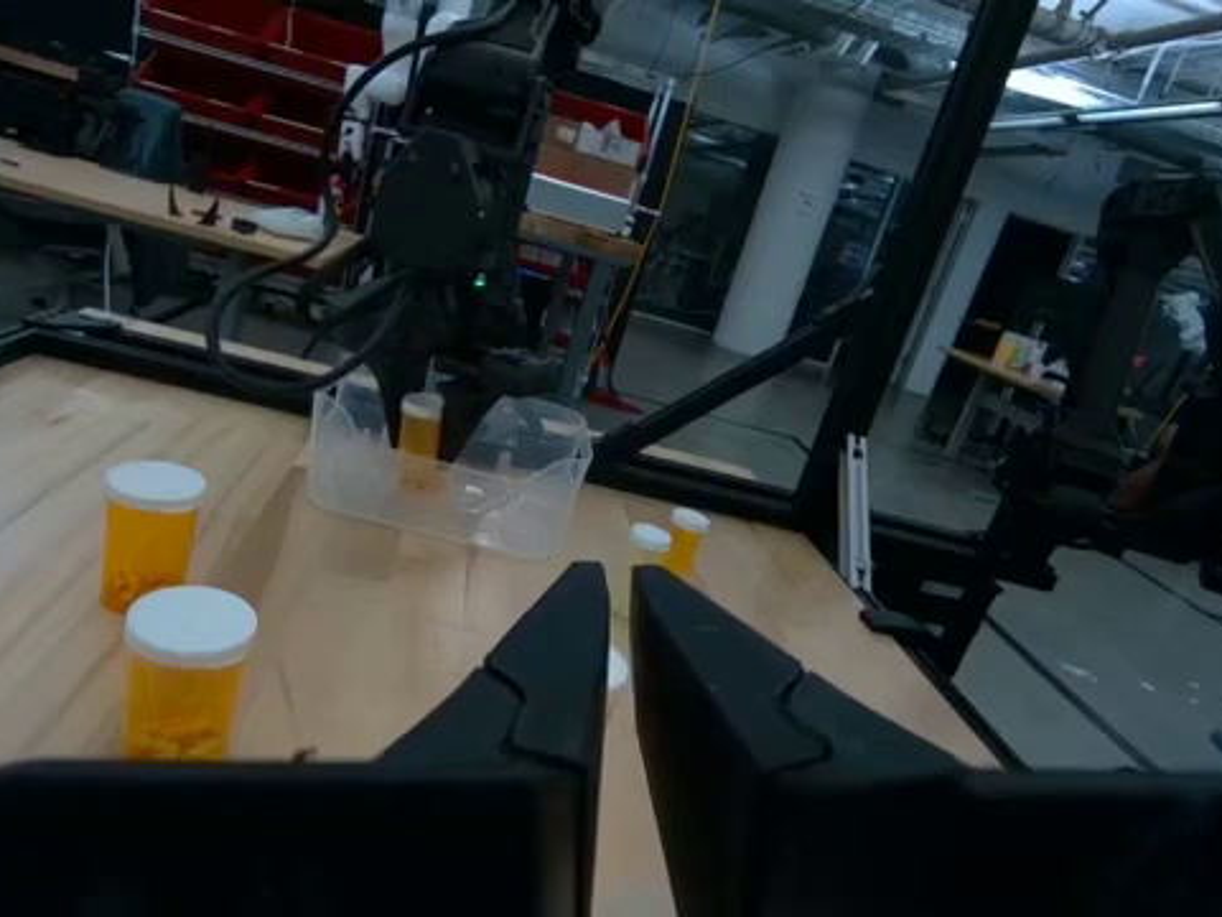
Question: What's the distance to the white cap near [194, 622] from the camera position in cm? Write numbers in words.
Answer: twenty-nine centimetres

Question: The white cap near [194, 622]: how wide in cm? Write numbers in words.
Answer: four centimetres

